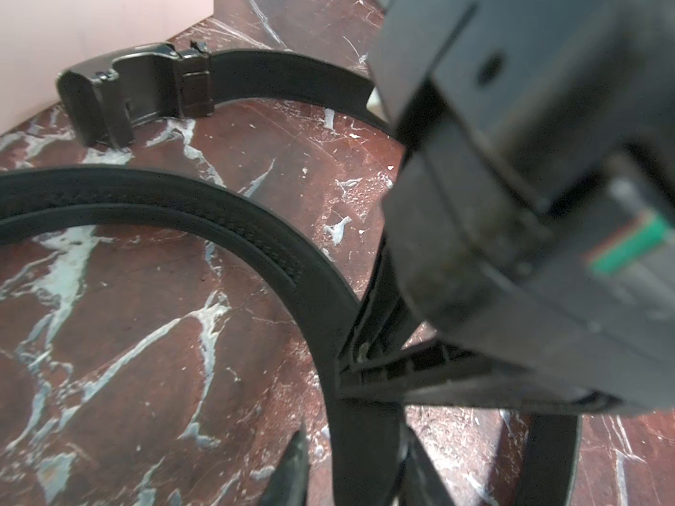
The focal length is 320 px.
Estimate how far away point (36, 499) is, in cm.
11.0
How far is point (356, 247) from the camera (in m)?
0.214
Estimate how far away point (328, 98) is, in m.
0.275
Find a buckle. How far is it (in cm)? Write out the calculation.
Pixel: (130, 86)
Endpoints: (69, 115), (209, 68)
Size in the image = sqrt((209 - 69)^2 + (115 - 68)^2) = 148 px
Real size: about 8.0 cm
Distance from the camera = focal length * real size / size in the image = 320 * 8.0 / 148 = 17.3 cm
